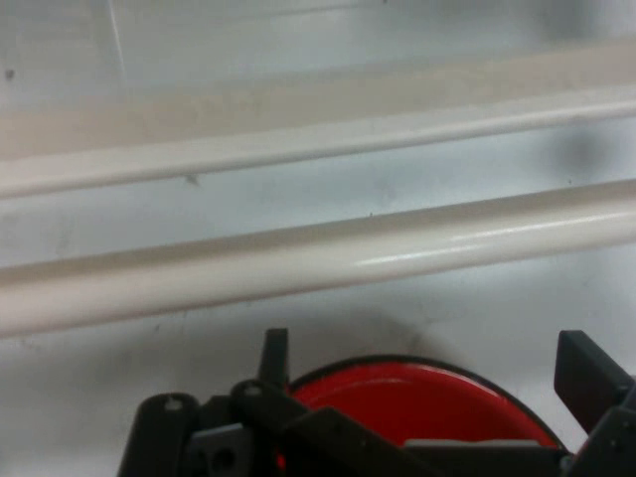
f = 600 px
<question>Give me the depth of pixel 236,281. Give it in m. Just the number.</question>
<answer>0.197</answer>
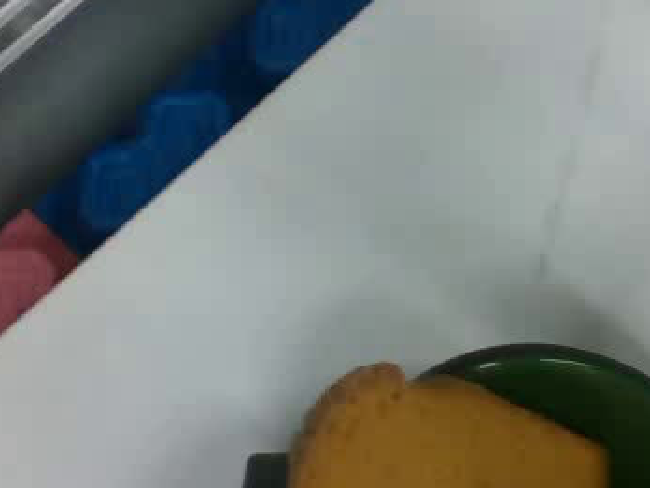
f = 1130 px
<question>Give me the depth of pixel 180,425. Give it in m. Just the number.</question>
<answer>0.450</answer>
